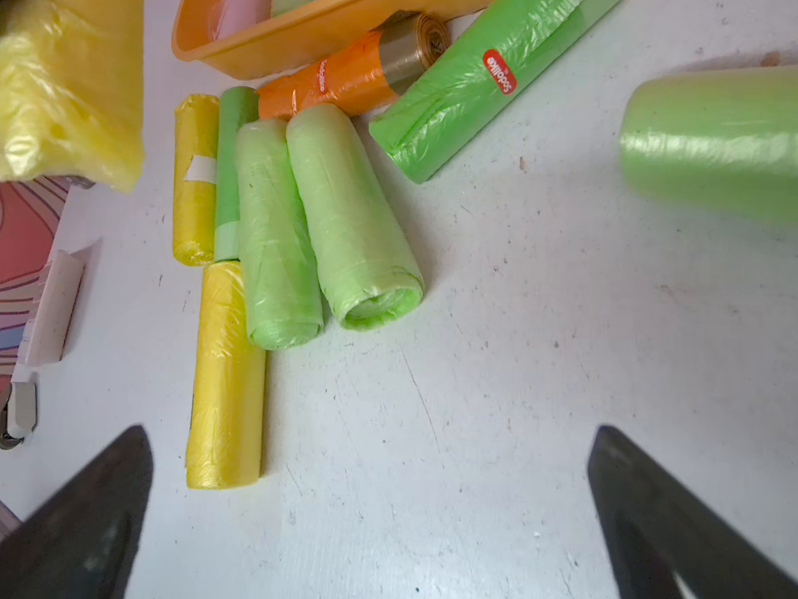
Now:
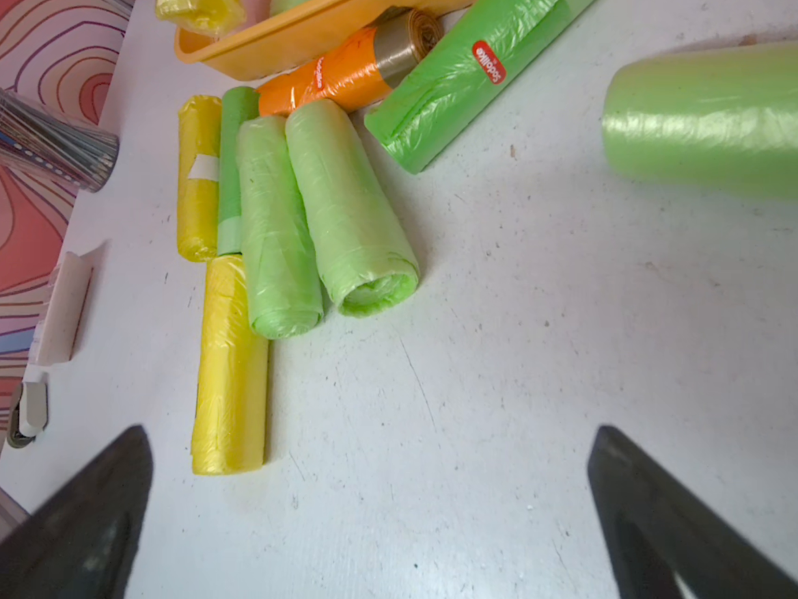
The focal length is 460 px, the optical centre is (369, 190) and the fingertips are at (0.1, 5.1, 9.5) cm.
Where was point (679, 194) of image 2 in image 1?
[697, 215]
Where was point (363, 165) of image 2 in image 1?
[366, 174]
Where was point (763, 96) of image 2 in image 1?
[793, 121]
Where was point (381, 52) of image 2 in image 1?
[387, 57]
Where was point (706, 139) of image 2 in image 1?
[732, 163]
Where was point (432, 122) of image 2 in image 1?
[439, 132]
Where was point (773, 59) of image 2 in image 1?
out of view
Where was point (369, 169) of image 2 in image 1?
[373, 178]
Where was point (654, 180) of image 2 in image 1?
[671, 201]
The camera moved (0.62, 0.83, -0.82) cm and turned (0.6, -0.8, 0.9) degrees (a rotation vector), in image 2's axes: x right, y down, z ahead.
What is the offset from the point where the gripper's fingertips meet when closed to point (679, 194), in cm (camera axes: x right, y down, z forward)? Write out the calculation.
In image 1: (697, 215)
Lens distortion: small
Corrected for the turn = (697, 215) rotated by (-0.6, 0.8, -0.9) degrees = (707, 215)
Disparity in x = 707 − 679 = 28 px
Pixels from centre = 707 − 369 = 338 px
Depth = (focal length × move right − pixels from centre × move ahead) / disparity = (460 × 0.62 − 338 × (-0.82)) / 28 = (285.2 − (-277.16)) / 28 = 562.36 / 28 = 20.1 cm
Right of the camera = (x − centre x) × depth / focal length = (679 − 369) × 20.1 / 460 = 13.5 cm
Down from the camera = (y − centre y) × depth / focal length = (194 − 190) × 20.1 / 460 = 0.2 cm
Offset = (right, down, depth) − fingertips = (13.5, 0.2, 20.1) − (0.1, 5.1, 9.5) = (13.4, -4.9, 10.6) cm
Between the fingers? no
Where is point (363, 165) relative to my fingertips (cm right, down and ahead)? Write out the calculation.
In image 1: (366, 174)
Lens distortion: small, but non-square pixels can throw off triangulation
Depth ≈ 29.7 cm
Right of the camera = (x − centre x) × depth / focal length = (363 − 369) × 29.7 / 460 = -0.4 cm
Down from the camera = (y − centre y) × depth / focal length = (165 − 190) × 29.7 / 460 = -1.6 cm
Offset = (right, down, depth) − fingertips = (-0.4, -1.6, 29.7) − (0.1, 5.1, 9.5) = (-0.5, -6.7, 20.2) cm
Between the fingers? no
